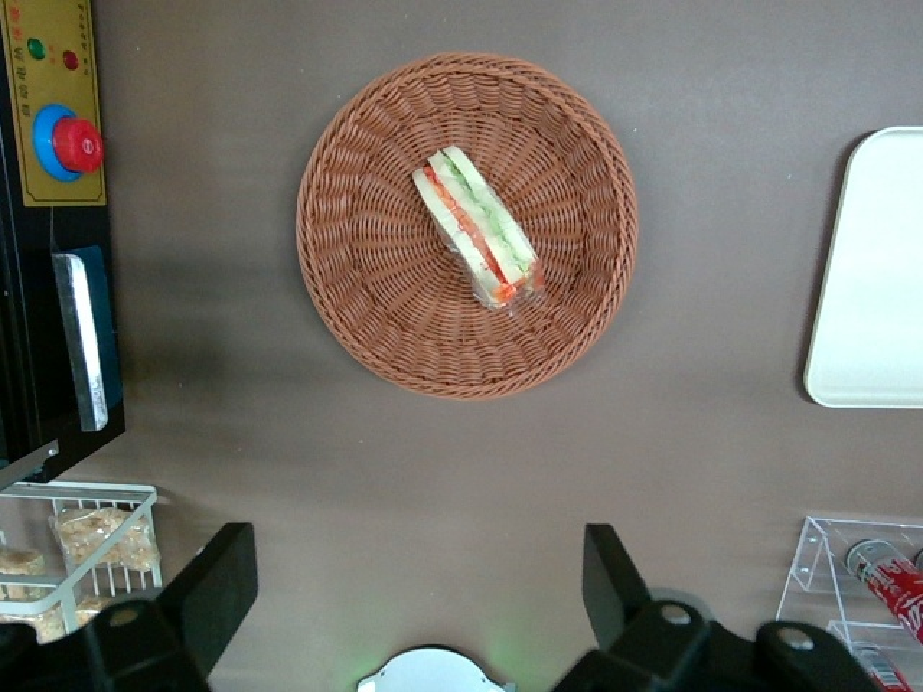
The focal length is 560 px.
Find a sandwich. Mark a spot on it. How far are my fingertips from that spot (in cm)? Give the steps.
Where the fingertips would meet: pixel (423, 532), depth ≈ 16.3 cm
Sandwich: pixel (479, 229), depth ≈ 43.5 cm
Forward = object depth - fingertip depth = 43.5 - 16.3 = 27.2 cm
Right of the fingertips ≈ 2.3 cm
Down from the fingertips ≈ -14.9 cm
Distance = √(forward² + right² + down²) = √(27.2² + 2.3² + (-14.9)²) = 31.1 cm
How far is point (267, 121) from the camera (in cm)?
50.8
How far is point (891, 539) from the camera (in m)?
0.619
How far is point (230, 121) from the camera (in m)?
0.508
